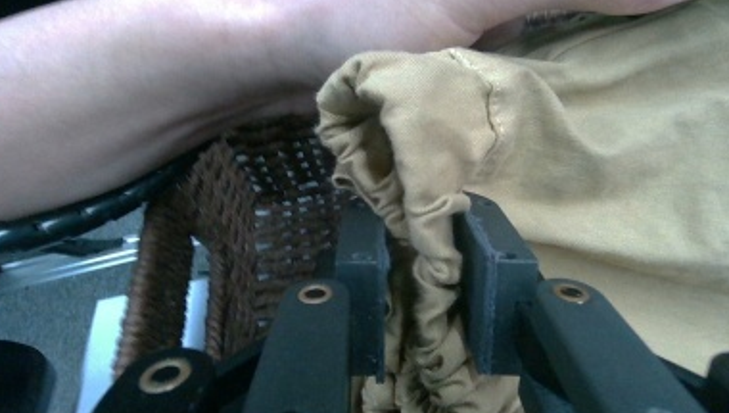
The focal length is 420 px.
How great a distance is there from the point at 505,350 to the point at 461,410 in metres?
0.022

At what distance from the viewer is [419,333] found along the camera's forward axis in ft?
0.296

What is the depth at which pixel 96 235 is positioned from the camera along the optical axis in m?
1.212

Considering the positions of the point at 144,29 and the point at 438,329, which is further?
the point at 144,29

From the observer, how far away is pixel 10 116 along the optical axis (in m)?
0.150

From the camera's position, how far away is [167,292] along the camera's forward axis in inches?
6.40

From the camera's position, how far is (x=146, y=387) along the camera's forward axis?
57mm

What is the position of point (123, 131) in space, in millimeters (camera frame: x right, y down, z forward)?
(-91, -28, 160)

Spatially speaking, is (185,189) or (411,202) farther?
(185,189)

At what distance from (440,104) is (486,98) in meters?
0.013

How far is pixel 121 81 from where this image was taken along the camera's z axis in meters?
0.148

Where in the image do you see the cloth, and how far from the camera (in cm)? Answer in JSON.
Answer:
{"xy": [424, 291], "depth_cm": 8.9}

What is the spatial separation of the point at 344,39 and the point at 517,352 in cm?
8.6

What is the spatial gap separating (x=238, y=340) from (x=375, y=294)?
16.3cm

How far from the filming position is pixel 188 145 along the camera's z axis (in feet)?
0.595

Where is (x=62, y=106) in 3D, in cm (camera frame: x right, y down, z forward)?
(-10.7, -3.6, 15.1)

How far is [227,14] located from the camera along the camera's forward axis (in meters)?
0.139

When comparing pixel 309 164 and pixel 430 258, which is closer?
pixel 430 258
